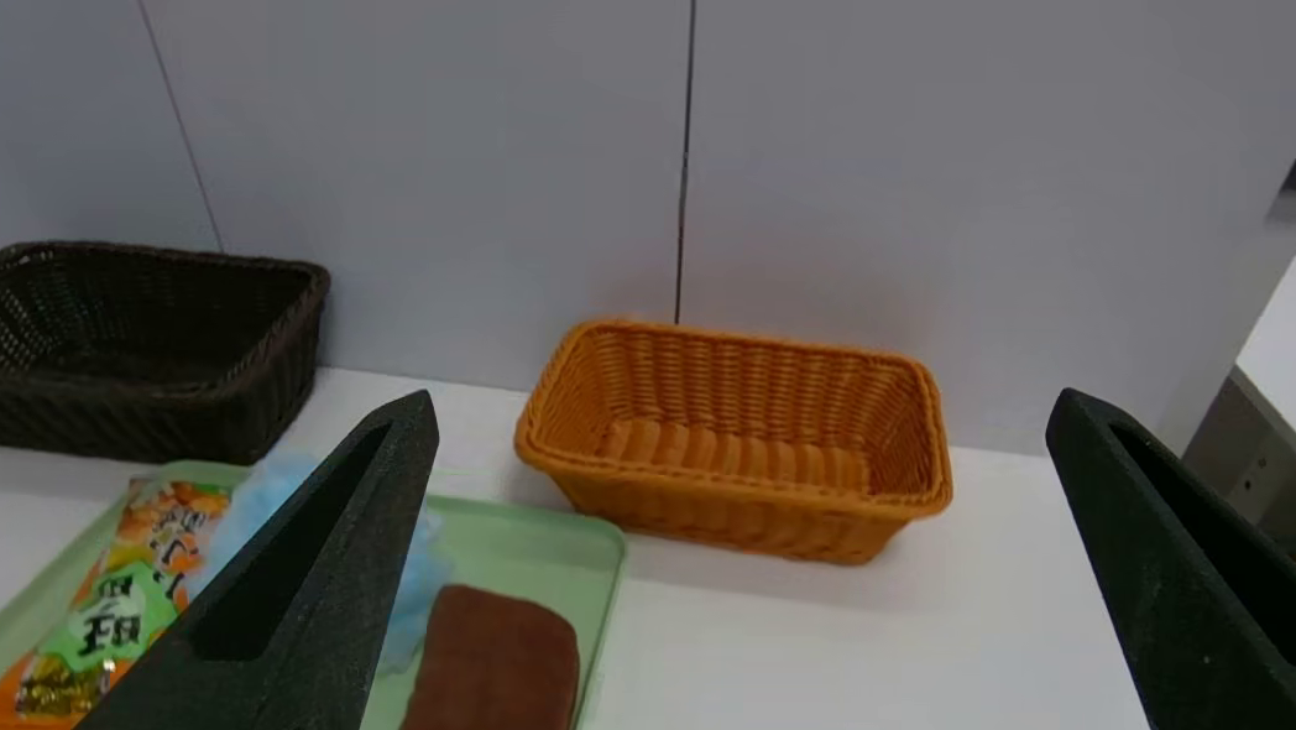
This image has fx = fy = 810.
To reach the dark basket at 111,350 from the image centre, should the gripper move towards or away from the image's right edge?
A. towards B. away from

B

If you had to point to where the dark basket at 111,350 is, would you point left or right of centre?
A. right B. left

B

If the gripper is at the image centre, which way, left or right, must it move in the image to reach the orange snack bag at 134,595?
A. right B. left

B

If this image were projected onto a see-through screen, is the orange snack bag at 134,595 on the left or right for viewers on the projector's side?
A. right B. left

B

